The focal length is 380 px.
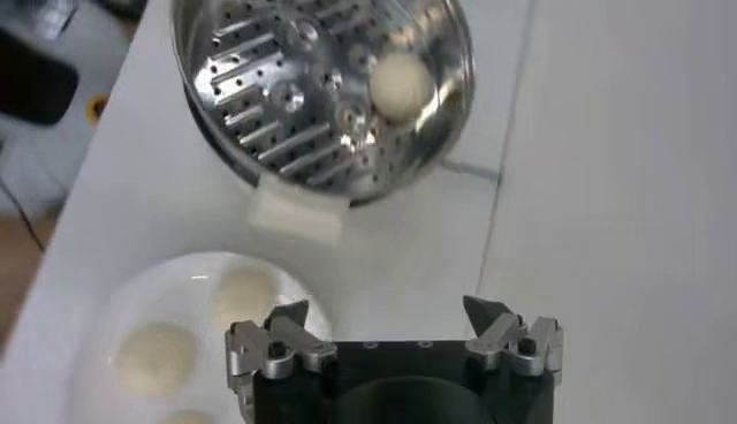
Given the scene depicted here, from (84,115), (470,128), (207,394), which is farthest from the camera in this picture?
(84,115)

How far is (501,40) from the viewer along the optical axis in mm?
690

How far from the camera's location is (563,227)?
1.652 feet

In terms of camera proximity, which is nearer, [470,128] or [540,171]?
[540,171]

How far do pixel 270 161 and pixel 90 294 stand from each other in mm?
287

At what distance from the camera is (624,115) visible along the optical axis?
0.46 meters

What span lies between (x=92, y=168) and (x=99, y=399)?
0.28 m

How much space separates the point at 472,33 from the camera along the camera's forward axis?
672 millimetres

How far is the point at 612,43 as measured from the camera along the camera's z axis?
515 millimetres

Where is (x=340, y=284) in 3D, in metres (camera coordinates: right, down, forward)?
(-0.045, 0.094, 0.554)

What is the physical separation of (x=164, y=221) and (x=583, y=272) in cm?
52.9

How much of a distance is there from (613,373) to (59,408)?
61.4 cm

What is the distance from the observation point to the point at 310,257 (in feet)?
1.79

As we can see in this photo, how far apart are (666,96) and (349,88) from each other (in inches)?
13.91

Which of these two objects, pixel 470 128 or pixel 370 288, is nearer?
pixel 370 288

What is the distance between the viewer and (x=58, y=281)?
44.9 centimetres

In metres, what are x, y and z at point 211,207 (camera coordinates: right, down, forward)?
(-0.216, -0.015, 0.512)

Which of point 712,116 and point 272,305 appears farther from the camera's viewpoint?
point 272,305

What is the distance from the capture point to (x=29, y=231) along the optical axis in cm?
94.7

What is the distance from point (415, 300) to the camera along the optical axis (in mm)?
586

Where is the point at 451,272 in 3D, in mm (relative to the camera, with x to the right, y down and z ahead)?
(129, 85, 611)

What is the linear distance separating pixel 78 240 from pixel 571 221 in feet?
2.04

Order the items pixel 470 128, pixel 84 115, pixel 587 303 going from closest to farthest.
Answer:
pixel 587 303 < pixel 470 128 < pixel 84 115
